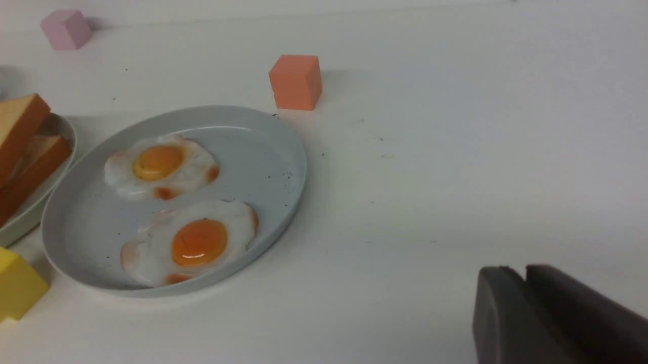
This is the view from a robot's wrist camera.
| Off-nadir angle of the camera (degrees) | 47 |
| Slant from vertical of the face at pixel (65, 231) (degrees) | 53 |
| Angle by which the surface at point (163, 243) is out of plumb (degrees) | 84 |
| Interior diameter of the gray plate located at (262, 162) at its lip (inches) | 7 |
